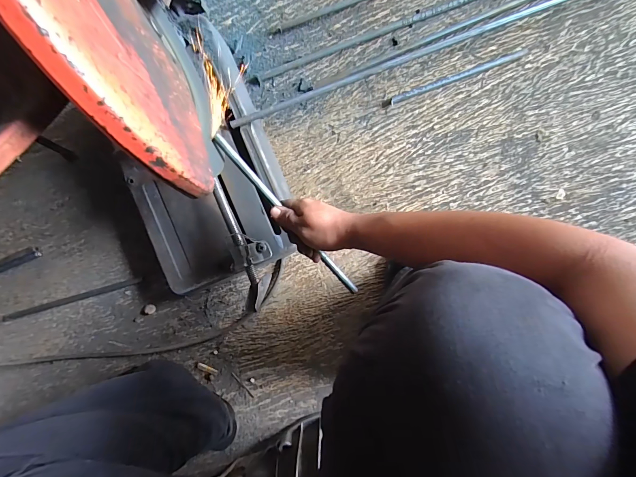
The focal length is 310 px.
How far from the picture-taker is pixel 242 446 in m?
0.611

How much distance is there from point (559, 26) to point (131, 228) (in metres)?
0.878

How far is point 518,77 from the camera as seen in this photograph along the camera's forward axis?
1.846 ft

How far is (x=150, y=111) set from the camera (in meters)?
0.217

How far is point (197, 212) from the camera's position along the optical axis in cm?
53.5

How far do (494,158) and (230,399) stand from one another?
0.684 metres

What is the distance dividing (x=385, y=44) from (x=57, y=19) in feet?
1.801

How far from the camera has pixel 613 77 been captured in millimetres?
550

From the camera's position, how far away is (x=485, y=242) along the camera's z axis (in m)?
0.268

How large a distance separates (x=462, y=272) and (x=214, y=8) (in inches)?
27.21

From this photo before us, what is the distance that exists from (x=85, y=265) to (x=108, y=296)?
0.077 meters

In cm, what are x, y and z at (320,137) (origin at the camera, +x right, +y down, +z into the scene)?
(0.4, -19.3, 59.3)

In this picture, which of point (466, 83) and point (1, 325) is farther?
point (1, 325)

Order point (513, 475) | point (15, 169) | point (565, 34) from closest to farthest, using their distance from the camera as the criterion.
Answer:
point (513, 475), point (565, 34), point (15, 169)

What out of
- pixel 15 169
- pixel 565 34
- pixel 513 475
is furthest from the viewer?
pixel 15 169

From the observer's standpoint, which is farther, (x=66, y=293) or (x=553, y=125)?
(x=66, y=293)

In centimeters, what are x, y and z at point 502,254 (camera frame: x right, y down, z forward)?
(15.4, 1.3, 25.7)

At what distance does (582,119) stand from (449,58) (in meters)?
0.264

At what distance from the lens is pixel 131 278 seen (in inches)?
24.41

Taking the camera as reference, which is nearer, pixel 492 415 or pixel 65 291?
pixel 492 415

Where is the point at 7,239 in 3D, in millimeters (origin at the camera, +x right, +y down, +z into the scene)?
(-632, 1, 629)

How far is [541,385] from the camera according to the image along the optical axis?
141 mm

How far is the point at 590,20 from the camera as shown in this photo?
0.551 m
